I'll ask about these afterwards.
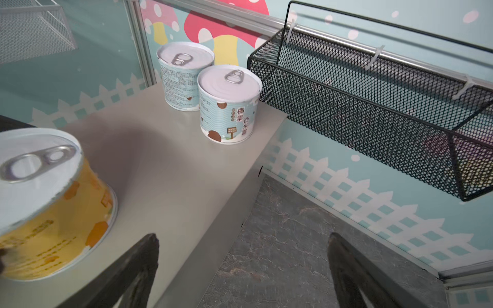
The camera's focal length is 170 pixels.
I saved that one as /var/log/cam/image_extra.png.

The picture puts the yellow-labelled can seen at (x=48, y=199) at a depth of 0.094 metres.
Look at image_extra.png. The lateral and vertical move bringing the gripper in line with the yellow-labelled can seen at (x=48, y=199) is 0.105 metres to the left and 0.021 metres up.
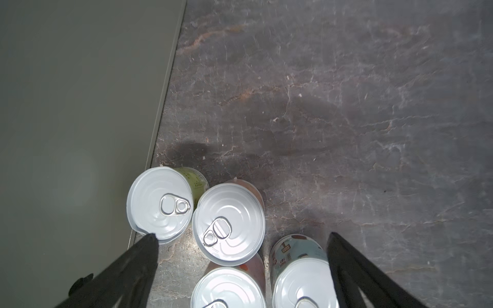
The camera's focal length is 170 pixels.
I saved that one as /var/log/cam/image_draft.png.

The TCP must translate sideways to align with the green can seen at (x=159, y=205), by 0.086 metres to the left.
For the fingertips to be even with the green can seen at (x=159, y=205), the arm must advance 0.077 metres.
